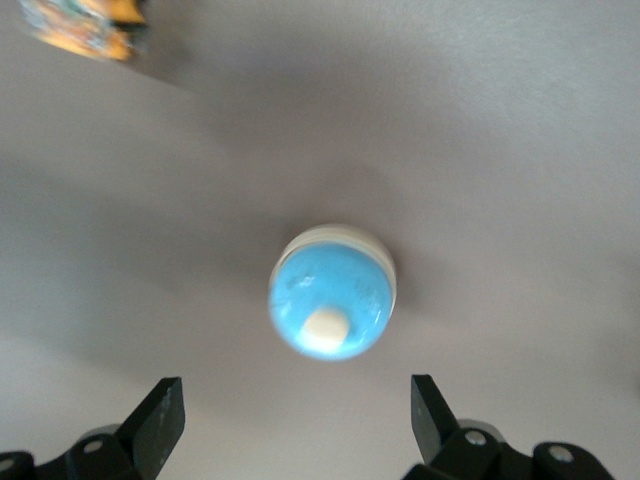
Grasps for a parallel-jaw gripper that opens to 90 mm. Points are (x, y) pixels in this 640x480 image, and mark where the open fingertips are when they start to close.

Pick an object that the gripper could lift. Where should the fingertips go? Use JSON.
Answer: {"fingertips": [[257, 262], [415, 301]]}

